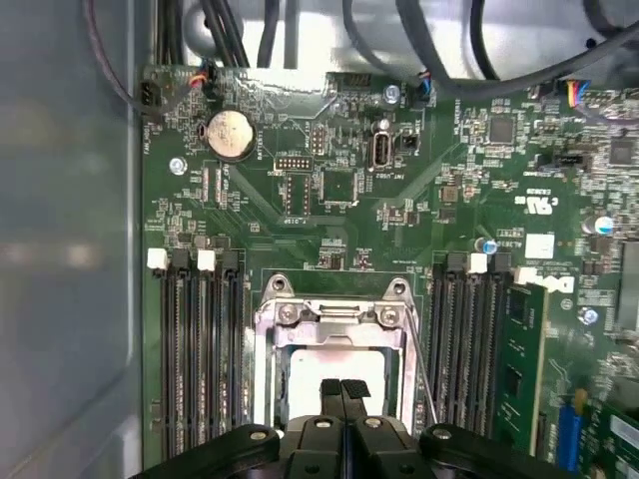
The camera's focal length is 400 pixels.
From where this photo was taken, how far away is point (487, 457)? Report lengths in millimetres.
That's 97 mm.

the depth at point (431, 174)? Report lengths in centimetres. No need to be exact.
About 18 cm from the camera.

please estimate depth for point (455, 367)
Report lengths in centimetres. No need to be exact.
19 cm or so.

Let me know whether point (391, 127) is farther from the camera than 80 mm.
yes

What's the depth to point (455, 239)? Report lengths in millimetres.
Point (455, 239) sits about 186 mm away.

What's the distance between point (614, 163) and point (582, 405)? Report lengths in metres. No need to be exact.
I'd say 0.12 m.

